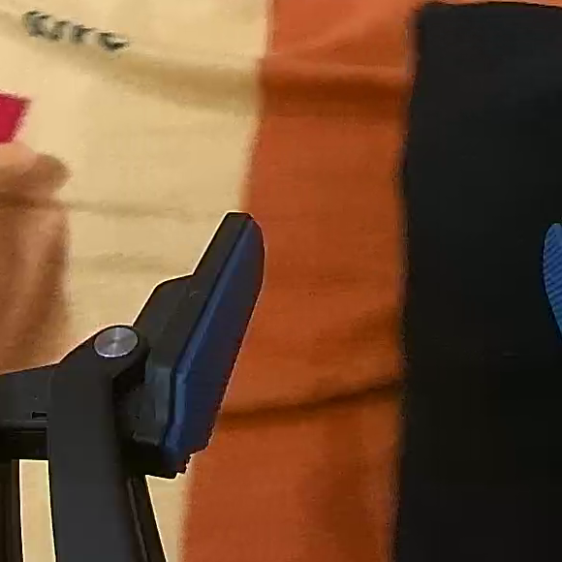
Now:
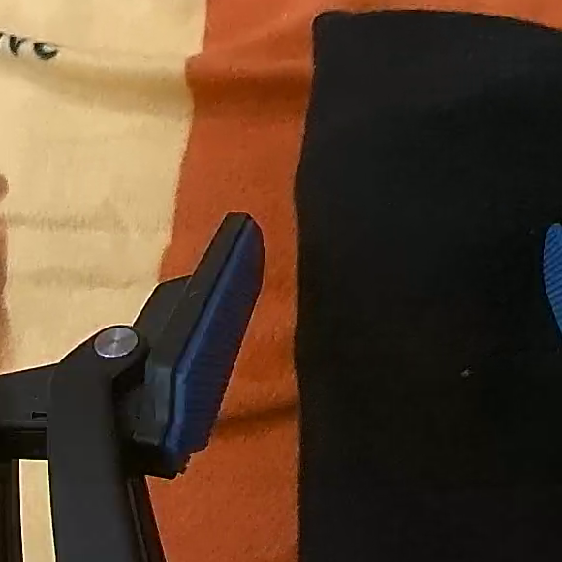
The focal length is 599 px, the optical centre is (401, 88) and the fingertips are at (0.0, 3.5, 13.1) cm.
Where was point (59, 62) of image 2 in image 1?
[125, 54]
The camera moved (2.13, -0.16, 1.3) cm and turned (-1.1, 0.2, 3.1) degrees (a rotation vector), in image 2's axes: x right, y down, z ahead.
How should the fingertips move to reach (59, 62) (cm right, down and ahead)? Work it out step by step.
In image 1: (125, 54)
Lens distortion: too large to triangulate
Depth ≈ 19.7 cm
Right of the camera ≈ -12.7 cm
Down from the camera ≈ -1.0 cm
Offset = (right, down, depth) - fingertips = (-12.7, -1.0, 19.7) - (0.0, 3.5, 13.1) = (-12.7, -4.5, 6.6) cm
Between the fingers? no
